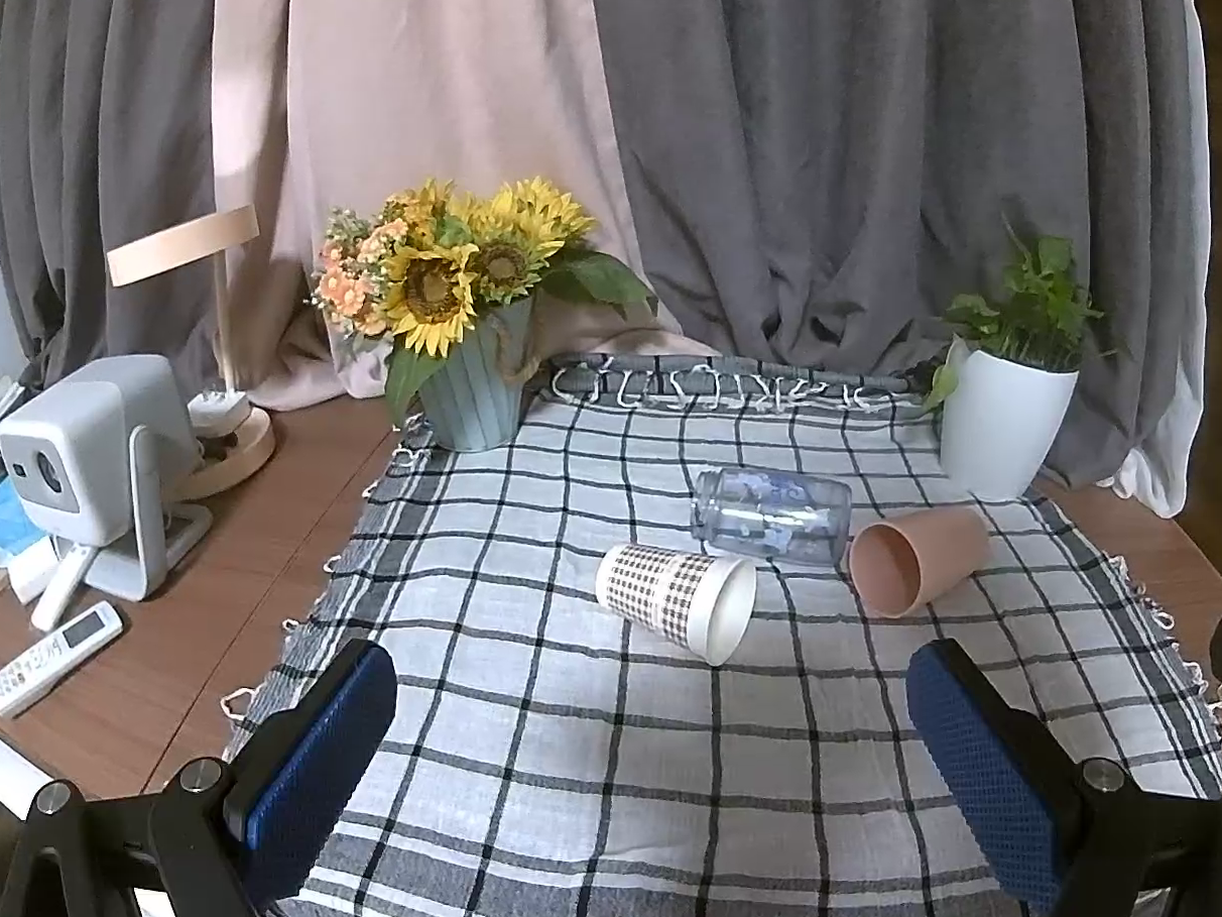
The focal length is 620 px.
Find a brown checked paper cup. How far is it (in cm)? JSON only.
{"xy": [695, 601], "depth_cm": 37.7}
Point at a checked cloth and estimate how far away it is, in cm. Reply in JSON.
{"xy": [588, 815], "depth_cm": 30.2}
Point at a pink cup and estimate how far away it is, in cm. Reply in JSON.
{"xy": [919, 556], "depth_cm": 40.2}
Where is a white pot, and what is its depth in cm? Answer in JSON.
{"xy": [1002, 415], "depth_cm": 52.9}
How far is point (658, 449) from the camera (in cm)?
64.7
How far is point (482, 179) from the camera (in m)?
0.62
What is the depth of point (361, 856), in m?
0.26
